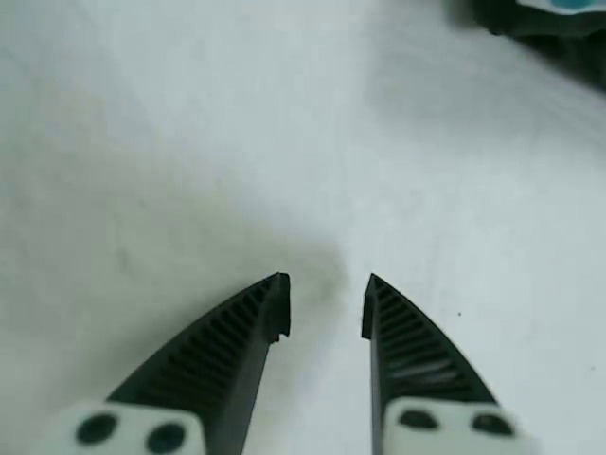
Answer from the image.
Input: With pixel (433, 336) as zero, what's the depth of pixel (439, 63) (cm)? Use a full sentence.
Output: The additional distance from the camera to pixel (439, 63), beyond pixel (433, 336), is 4.4 centimetres.
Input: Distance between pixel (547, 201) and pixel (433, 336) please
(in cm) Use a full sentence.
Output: The segment joining pixel (547, 201) and pixel (433, 336) has a length of 8.4 centimetres.
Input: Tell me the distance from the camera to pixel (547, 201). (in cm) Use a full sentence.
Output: The distance between the camera and pixel (547, 201) comes out to 15.2 centimetres.
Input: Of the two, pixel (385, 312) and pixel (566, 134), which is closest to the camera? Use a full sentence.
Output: Between pixel (566, 134) and pixel (385, 312), the nearer to the camera turns out to be pixel (385, 312).
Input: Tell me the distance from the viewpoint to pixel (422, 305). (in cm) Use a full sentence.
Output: Seen from the camera, pixel (422, 305) lies at a depth of 14.2 centimetres.
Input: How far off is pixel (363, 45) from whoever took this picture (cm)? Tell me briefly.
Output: Along the camera's viewing axis, pixel (363, 45) is 13.8 centimetres out.
